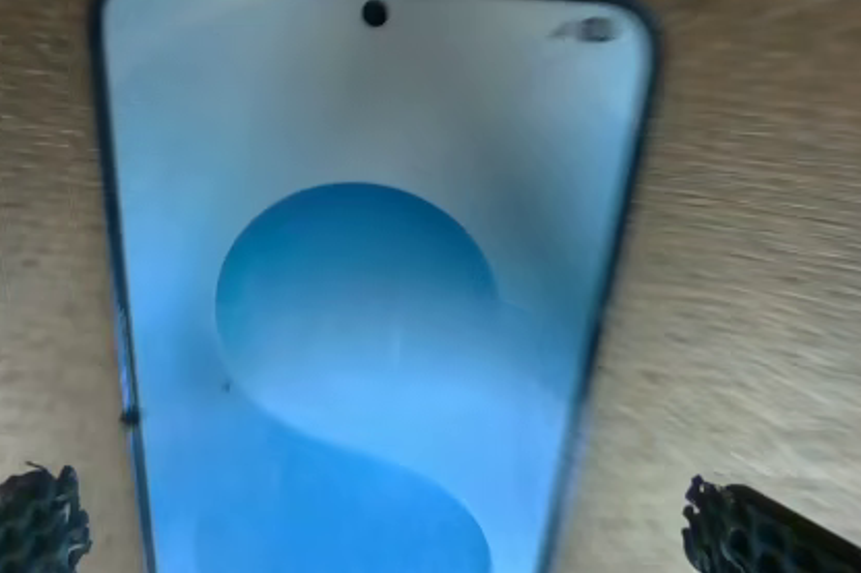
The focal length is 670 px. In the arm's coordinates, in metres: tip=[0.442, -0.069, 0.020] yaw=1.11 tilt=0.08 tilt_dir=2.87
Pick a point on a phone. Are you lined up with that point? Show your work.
Phone: pixel (373, 123)
Where the gripper would land: (397, 427)
Gap right in the picture ≈ -0.003 m
Gap up in the picture ≈ 0.052 m
Picture right, in the arm's axes = (cos(yaw), sin(yaw)) = (cos(1.11), sin(1.11)) = (0.445, 0.896)
Picture up, in the arm's axes = (-sin(yaw), cos(yaw)) = (-0.896, 0.445)
Move = gap right · picture right + gap up · picture up = -0.003 · (0.445, 0.896) + 0.052 · (-0.896, 0.445) = (-0.048, 0.020) m
Target = tip + move = (0.442, -0.069) + (-0.048, 0.020) = (0.394, -0.049) m
Distance to move = √((-0.048)² + 0.020²) = 0.052 m
Lined up (within 0.02 m)? 0.052 ≥ 0.02, so no
